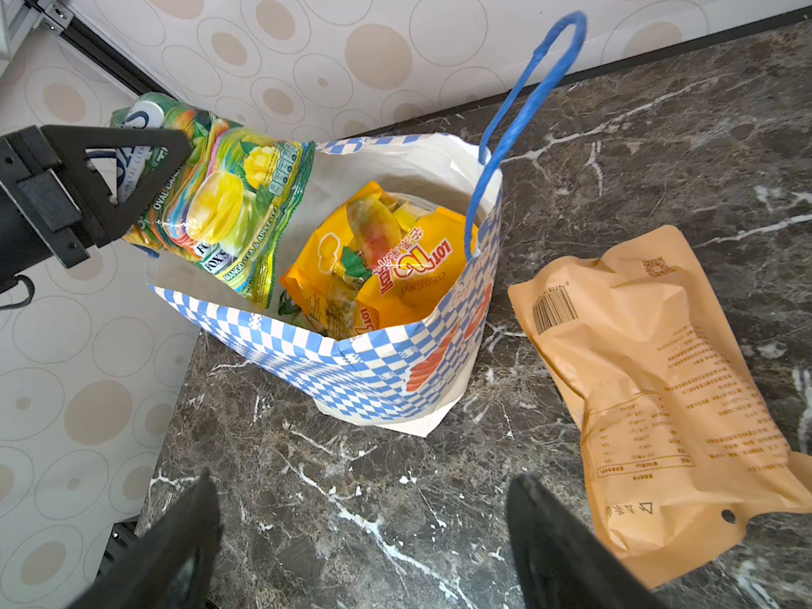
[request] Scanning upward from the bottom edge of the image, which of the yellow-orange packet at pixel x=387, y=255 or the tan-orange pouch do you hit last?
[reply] the yellow-orange packet
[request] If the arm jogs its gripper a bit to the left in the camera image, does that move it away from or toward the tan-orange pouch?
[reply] away from
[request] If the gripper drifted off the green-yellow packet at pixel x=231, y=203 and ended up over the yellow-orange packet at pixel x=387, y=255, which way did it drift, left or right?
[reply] right
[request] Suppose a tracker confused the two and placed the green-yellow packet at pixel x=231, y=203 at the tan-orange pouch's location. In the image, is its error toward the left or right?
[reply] right
